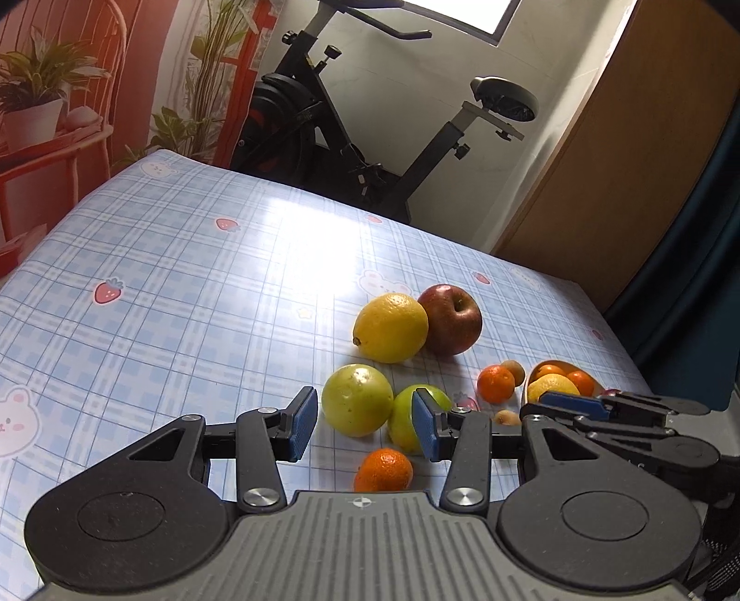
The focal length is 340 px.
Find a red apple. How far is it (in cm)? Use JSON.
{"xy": [456, 320], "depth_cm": 28.1}
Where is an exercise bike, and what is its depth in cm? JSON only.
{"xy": [291, 103], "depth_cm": 96.0}
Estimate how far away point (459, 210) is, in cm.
124.6
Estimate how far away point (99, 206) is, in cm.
28.0
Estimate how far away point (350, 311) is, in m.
0.315
